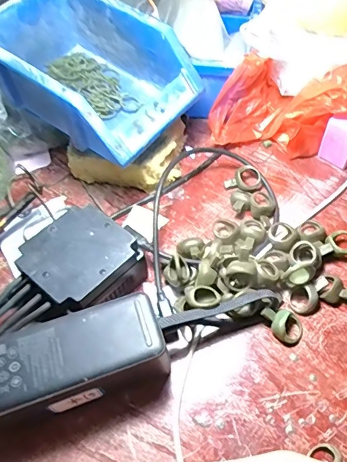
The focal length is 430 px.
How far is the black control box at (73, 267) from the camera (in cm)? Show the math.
Edge pixels: (45, 298), (131, 234)
Real size: about 8.9 cm
Apparent size = sqrt((131 - 45)^2 + (298 - 234)^2) = 107 px
Depth = focal length * real size / apparent size = 430 * 8.9 / 107 = 35.8 cm
